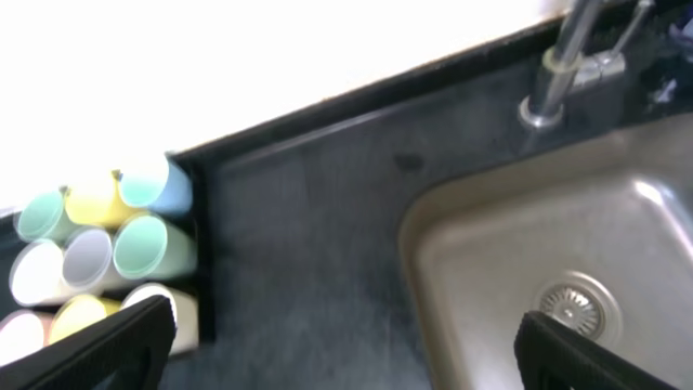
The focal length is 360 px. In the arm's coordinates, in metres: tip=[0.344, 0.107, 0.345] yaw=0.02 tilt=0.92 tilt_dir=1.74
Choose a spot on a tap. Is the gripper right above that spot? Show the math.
Tap: pixel (558, 65)
Where the gripper would land: (426, 310)
Gap right in the image: about 0.154 m
Gap up in the image: about 0.247 m
Image right, in the arm's axes = (cos(yaw), sin(yaw)) = (cos(0.02), sin(0.02)) = (1.000, 0.020)
Image up, in the arm's axes = (-sin(yaw), cos(yaw)) = (-0.020, 1.000)
Move = gap right * image right + gap up * image up = 0.154 * (1.000, 0.020) + 0.247 * (-0.020, 1.000) = (0.149, 0.250) m
Target = tip + move = (0.344, 0.107) + (0.149, 0.250) = (0.493, 0.357) m
Length of the move = sqrt(0.149^2 + 0.250^2) = 0.291 m
Lined up (within 0.02 m)? 0.291 >= 0.02, so no
